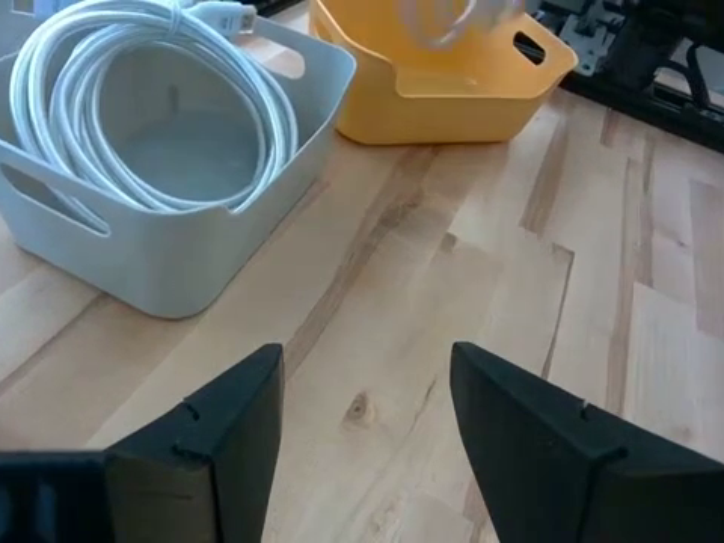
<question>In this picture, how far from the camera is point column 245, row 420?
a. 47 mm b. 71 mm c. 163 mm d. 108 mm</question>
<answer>b</answer>
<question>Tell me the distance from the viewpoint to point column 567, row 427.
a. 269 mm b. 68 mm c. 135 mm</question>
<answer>b</answer>
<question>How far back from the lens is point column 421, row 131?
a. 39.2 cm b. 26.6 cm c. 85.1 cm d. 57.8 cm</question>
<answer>a</answer>
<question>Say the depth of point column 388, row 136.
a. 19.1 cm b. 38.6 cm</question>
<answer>b</answer>
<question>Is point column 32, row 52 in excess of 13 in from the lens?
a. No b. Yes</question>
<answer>a</answer>
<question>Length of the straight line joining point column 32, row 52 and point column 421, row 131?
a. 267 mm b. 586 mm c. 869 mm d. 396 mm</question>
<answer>a</answer>
